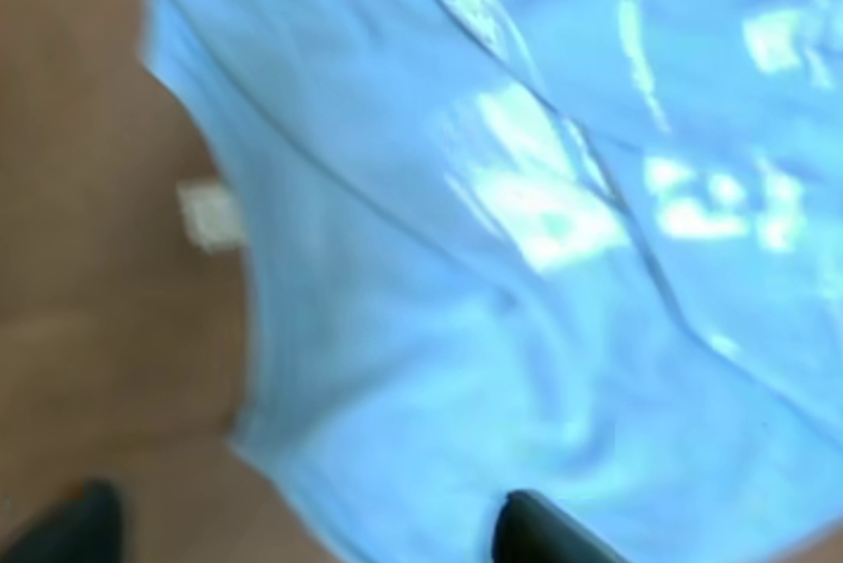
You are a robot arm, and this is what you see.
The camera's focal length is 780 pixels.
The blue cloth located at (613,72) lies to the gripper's right.
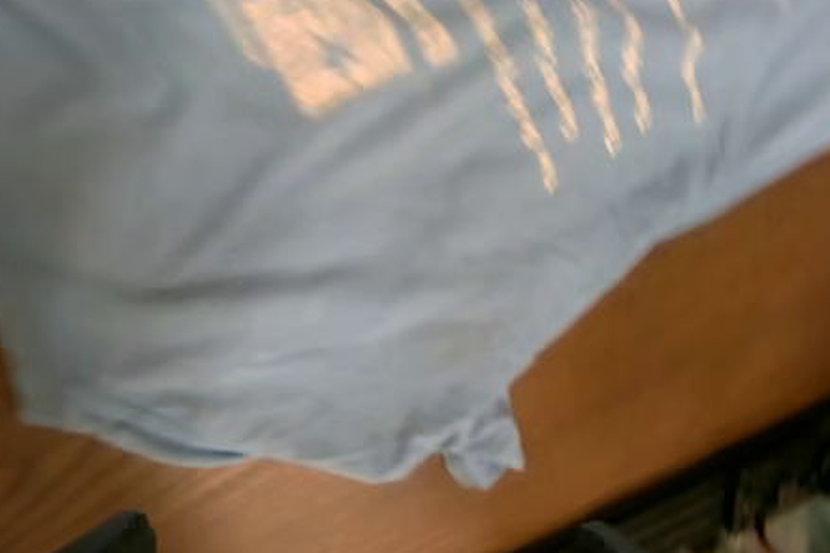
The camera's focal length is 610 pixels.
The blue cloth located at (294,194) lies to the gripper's left.
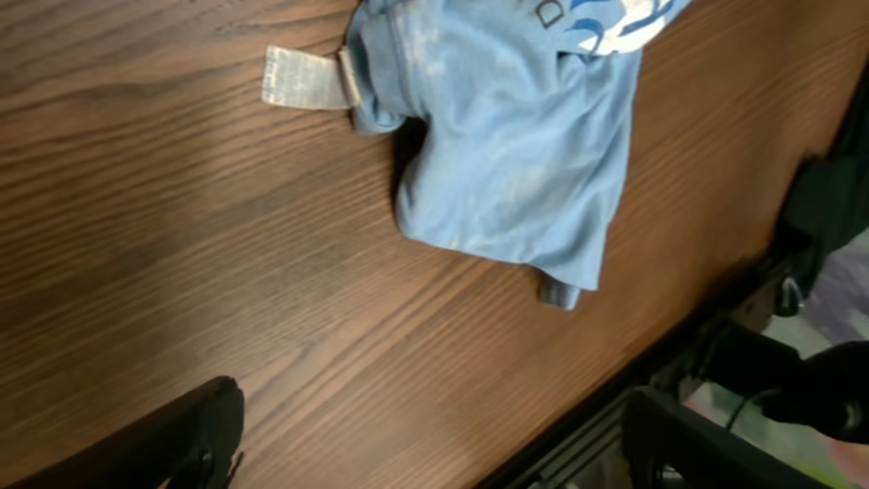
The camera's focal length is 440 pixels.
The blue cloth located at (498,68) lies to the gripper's right.
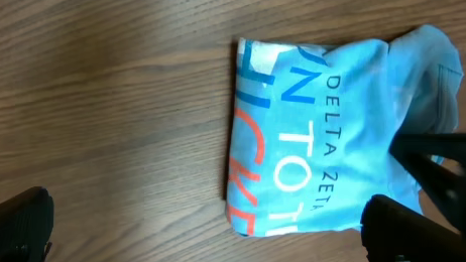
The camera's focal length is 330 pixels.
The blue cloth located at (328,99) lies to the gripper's right.
